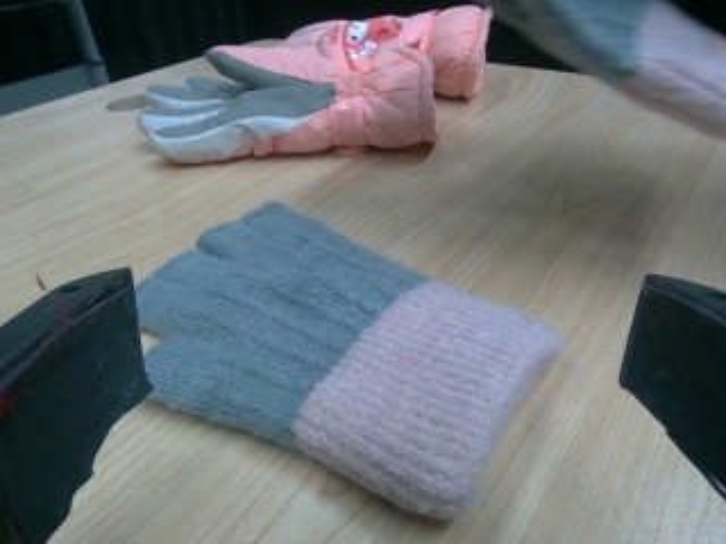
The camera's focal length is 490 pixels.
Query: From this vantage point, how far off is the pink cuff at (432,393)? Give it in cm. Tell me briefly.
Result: The pink cuff at (432,393) lies at roughly 14.1cm from the camera.
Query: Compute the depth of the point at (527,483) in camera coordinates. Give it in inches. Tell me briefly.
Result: Along the camera's viewing axis, the point at (527,483) is 5.4in out.
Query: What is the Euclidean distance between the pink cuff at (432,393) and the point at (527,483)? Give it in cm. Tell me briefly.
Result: Between the pink cuff at (432,393) and the point at (527,483), the distance is 3.5cm.
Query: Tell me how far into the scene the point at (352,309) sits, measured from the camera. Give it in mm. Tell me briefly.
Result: The point at (352,309) sits 180mm from the camera.
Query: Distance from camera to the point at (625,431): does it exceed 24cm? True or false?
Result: false
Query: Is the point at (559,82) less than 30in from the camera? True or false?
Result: true
